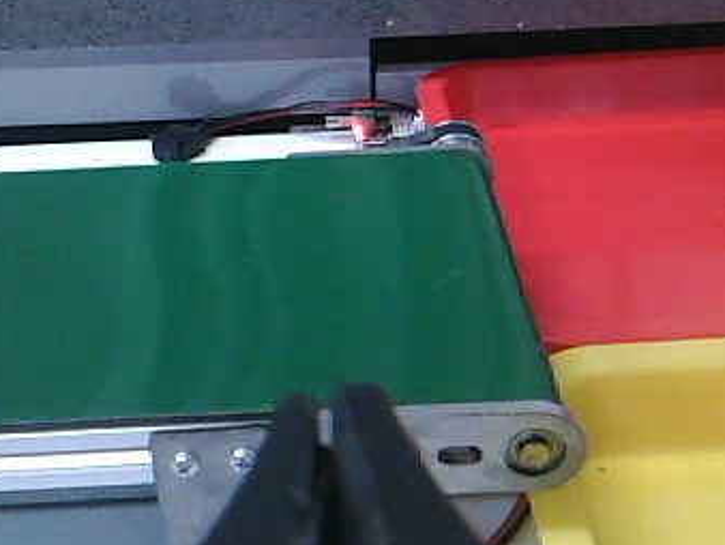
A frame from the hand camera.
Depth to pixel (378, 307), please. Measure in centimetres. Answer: Approximately 32.4 cm.
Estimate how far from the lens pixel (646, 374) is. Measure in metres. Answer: I'd estimate 0.358 m.
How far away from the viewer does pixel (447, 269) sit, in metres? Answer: It's about 0.341 m away.
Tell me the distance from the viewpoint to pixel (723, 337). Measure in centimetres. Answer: Estimated at 36.7 cm.
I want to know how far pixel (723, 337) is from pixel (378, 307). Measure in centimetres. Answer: About 12.5 cm.
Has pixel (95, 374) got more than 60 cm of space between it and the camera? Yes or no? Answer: No
